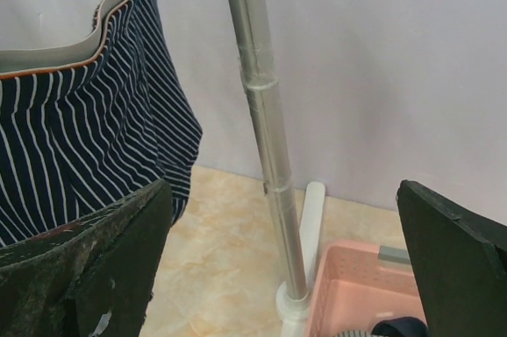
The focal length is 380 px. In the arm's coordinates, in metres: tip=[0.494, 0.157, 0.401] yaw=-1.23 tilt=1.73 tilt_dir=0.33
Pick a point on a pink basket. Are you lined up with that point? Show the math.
Pink basket: pixel (366, 292)
Going straight down, the gripper lands: below the image
Offset right in the image ≈ 0.086 m
Offset up in the image ≈ 0.140 m
Image right, in the arm's axes = (cos(yaw), sin(yaw)) = (cos(-1.23), sin(-1.23)) = (0.334, -0.942)
Image up, in the arm's axes = (-sin(yaw), cos(yaw)) = (0.942, 0.334)
Move = offset right × image right + offset up × image up = 0.086 × (0.334, -0.942) + 0.140 × (0.942, 0.334) = (0.161, -0.034) m
Target = tip + move = (0.494, 0.157) + (0.161, -0.034) = (0.655, 0.123) m
Length of the move = √(0.161² + (-0.034)²) = 0.165 m
Lined up (within 0.02 m)? 0.165 ≥ 0.02, so no
